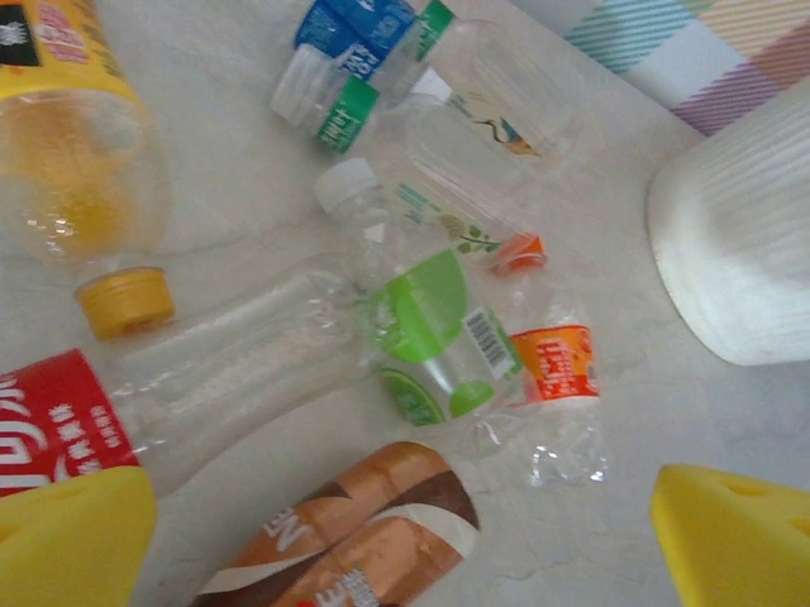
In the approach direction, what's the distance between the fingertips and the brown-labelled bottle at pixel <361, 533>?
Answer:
61 mm
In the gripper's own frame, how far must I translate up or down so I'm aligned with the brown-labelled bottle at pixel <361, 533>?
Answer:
Down 85 mm
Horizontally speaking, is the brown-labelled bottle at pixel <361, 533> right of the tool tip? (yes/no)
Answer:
No
